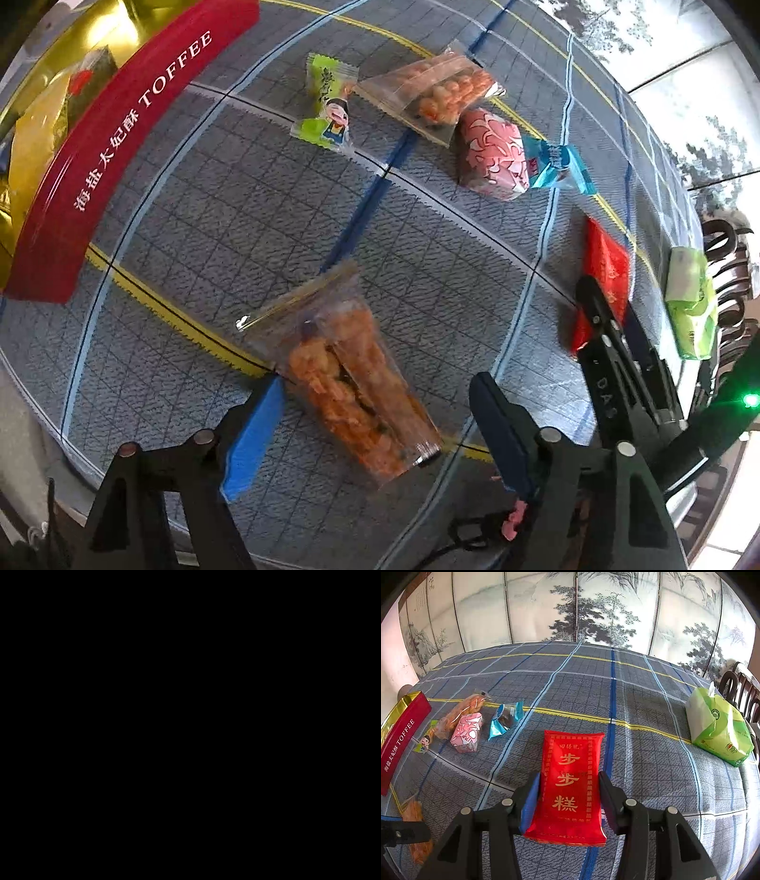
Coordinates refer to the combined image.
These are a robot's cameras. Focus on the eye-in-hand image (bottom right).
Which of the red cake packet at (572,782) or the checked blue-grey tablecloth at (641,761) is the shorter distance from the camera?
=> the red cake packet
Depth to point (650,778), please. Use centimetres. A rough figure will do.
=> 12 cm
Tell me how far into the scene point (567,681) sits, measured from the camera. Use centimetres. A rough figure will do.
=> 23 cm
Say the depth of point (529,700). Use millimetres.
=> 200 mm
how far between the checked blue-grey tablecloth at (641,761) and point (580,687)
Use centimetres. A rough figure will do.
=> 14 cm
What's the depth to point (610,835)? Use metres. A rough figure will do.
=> 0.09 m
